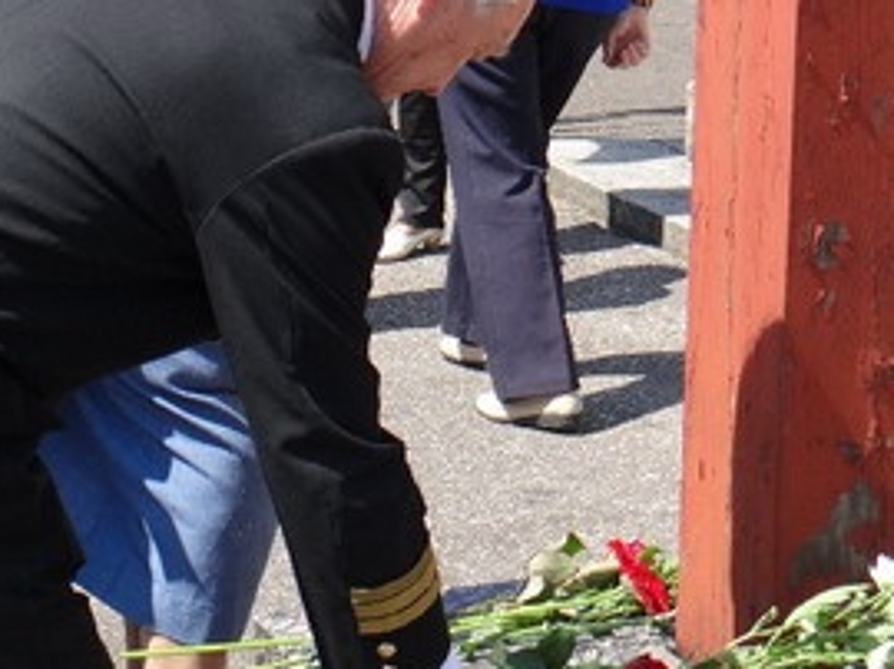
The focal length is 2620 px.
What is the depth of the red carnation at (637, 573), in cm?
367.0
